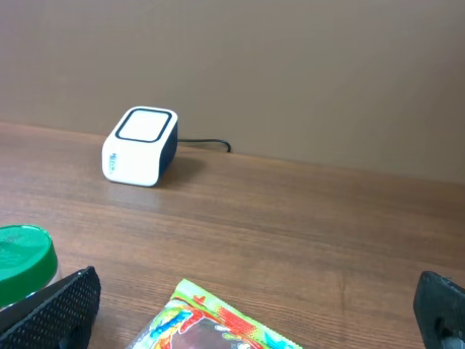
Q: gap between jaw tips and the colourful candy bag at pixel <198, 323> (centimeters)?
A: 18.2 cm
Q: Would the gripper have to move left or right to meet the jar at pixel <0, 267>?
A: left
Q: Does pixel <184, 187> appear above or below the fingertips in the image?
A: above
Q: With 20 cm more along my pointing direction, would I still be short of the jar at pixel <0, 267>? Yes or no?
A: no
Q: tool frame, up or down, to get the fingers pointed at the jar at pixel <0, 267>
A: down
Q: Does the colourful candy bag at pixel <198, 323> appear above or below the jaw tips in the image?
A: below
